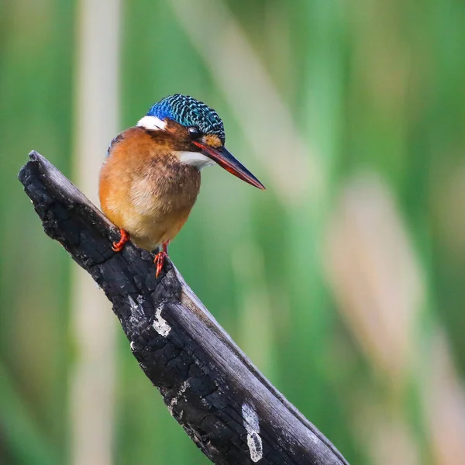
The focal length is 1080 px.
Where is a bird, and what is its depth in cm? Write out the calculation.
Position in the image: (162, 171)
Opposite edges: (114, 250), (204, 103)
Size in pixels = sqrt((204 - 114)^2 + (250 - 103)^2) = 172 px
Physical size ≈ 7.1 cm
Depth = focal length * physical size / size in pixels = 1080 * 7.1 / 172 = 44.6 cm
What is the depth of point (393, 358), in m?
0.586
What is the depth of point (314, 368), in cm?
56.0
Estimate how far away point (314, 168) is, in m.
0.568
